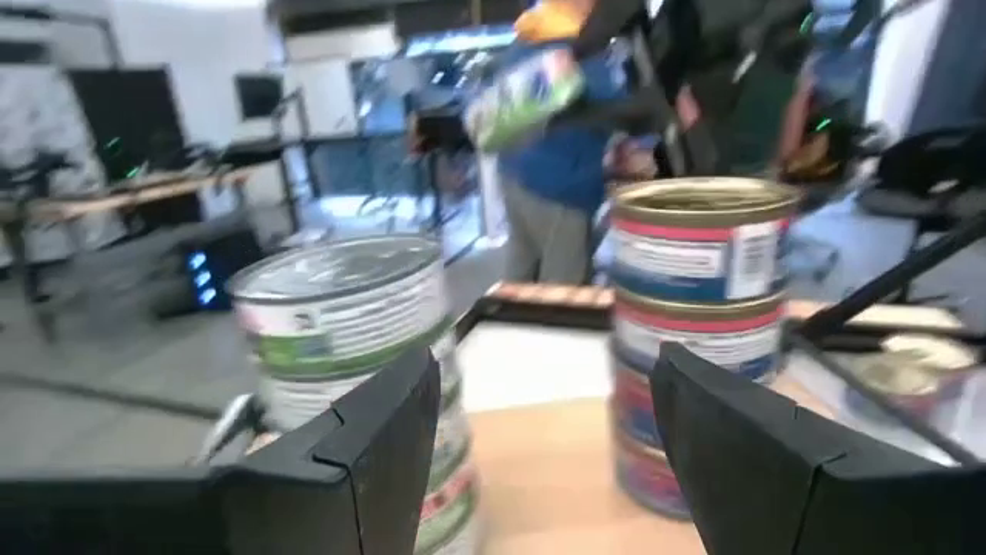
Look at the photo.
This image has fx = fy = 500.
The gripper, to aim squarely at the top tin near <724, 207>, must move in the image up.
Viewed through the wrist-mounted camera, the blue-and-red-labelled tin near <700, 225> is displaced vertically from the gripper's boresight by 0.8 cm up.
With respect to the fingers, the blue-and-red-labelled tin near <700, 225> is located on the right.
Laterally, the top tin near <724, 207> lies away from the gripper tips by 8.4 cm right.
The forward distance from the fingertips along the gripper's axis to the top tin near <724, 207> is 10.9 cm.
